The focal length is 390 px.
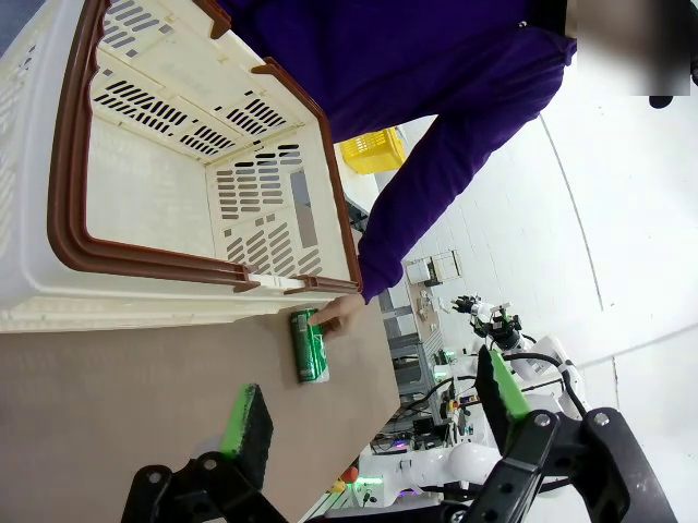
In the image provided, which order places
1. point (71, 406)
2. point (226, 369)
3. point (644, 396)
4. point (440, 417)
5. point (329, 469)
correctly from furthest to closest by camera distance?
point (644, 396), point (440, 417), point (329, 469), point (226, 369), point (71, 406)

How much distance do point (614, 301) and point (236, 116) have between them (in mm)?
4357

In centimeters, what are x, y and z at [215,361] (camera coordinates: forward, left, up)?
(48.9, 18.6, -10.7)

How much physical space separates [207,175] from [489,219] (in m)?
4.004

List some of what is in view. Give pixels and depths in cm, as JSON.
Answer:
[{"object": "basket", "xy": [147, 191], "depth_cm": 43.4}, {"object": "can", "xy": [308, 344], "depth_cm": 69.0}]

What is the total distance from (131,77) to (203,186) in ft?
0.770

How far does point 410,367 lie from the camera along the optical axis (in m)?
3.083

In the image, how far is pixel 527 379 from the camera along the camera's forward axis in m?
1.224

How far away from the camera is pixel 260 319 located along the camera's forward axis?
619 mm

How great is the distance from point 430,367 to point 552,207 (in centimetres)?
238.1

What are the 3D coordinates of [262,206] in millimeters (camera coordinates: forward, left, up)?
(529, 131, 102)

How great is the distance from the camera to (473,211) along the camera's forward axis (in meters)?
4.215

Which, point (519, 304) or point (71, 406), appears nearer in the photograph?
point (71, 406)

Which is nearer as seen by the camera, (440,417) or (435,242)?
(440,417)

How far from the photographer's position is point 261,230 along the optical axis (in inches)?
20.74

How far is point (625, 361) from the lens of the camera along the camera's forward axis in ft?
11.804

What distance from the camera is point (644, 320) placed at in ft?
11.466

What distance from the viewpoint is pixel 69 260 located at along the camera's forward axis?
13.1 cm
